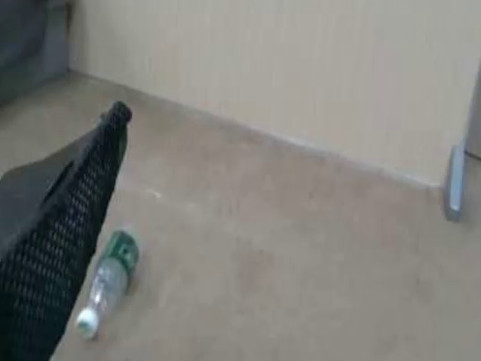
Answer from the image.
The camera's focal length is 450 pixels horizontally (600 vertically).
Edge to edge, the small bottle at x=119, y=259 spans 0.05 m.
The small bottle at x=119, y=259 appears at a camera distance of 0.72 m.
